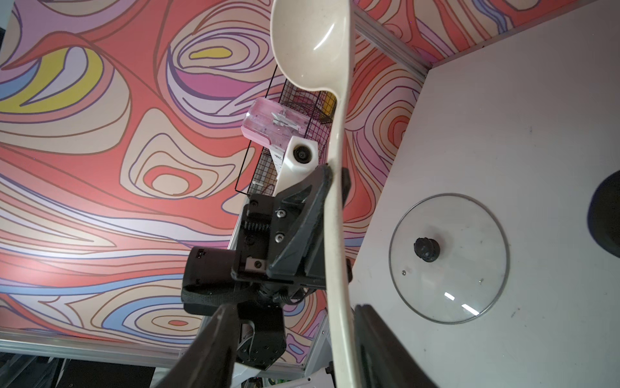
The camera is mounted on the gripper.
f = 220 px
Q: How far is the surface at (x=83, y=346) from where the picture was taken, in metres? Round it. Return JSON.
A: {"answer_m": 0.54}
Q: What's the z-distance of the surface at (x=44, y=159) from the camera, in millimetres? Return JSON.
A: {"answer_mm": 461}
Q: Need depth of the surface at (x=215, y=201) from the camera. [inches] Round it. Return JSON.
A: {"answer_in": 22}
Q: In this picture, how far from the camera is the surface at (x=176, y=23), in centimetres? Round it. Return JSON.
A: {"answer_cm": 47}
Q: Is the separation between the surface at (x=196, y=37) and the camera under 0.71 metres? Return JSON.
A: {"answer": true}
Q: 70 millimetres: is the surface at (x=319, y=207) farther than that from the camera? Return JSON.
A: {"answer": true}
